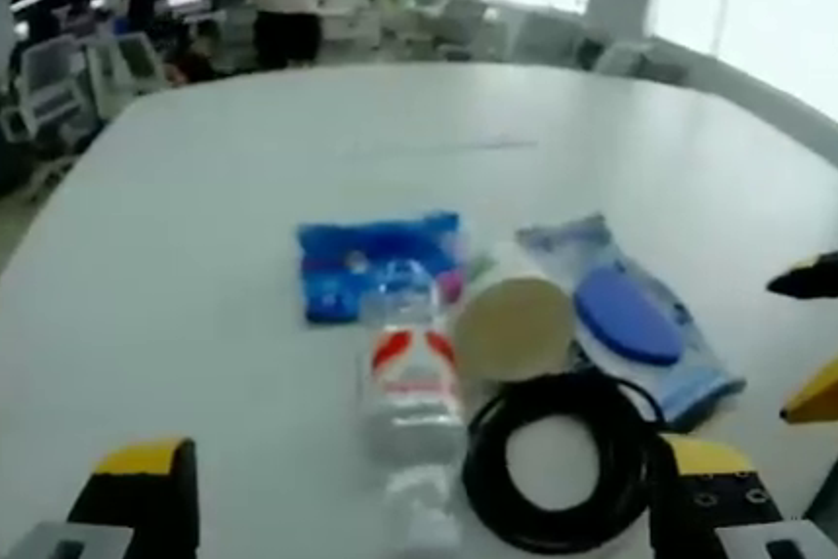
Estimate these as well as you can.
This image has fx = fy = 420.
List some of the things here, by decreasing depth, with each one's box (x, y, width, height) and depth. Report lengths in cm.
1. office chair: [508, 10, 78, 58]; 216.9 cm
2. office chair: [219, 4, 37, 68]; 214.7 cm
3. office chair: [592, 39, 96, 47]; 126.6 cm
4. blue wet wipes pack: [297, 211, 164, 113]; 31.5 cm
5. blue wet wipes pack: [516, 215, 228, 217]; 28.5 cm
6. blue plastic packet: [516, 213, 228, 219]; 22.8 cm
7. beige paper cup: [451, 242, 125, 141]; 22.5 cm
8. black cable coil: [463, 369, 201, 186]; 21.7 cm
9. clear plastic bottle: [361, 260, 104, 207]; 18.1 cm

